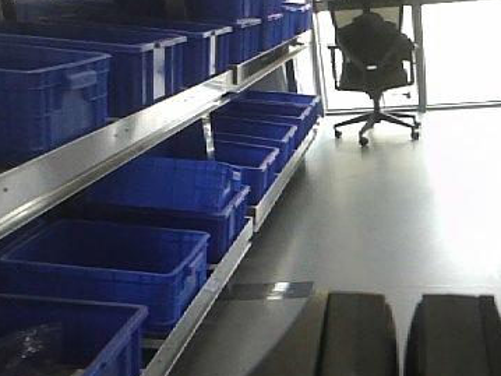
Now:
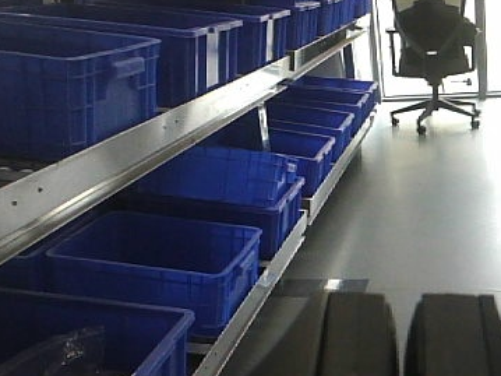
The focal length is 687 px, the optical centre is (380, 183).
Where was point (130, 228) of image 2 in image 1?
[80, 236]
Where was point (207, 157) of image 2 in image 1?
[154, 166]
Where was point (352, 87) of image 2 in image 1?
[295, 101]
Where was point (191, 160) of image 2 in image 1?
[139, 169]
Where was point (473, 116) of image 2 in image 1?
[413, 128]
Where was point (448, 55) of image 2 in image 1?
[388, 69]
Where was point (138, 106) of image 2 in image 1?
[91, 116]
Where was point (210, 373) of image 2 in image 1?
[163, 366]
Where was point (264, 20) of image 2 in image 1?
[207, 36]
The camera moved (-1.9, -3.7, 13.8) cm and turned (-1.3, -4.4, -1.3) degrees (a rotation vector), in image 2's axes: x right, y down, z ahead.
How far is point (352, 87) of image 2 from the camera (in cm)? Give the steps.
In image 1: (295, 101)
Lens distortion: small
With the camera's turn undone = (295, 101) rotated by (1.3, 4.4, 1.3) degrees = (350, 84)
Shift in y = 84 - 87 = -3 px, too small to triangulate
Depth by eye ≈ 376.3 cm
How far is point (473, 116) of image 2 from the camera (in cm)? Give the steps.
In image 1: (413, 128)
Lens distortion: small
With the camera's turn undone = (413, 128) rotated by (1.3, 4.4, 1.3) degrees = (468, 113)
Shift in x = 468 - 473 = -5 px, too small to triangulate
Depth by eye ≈ 437.6 cm
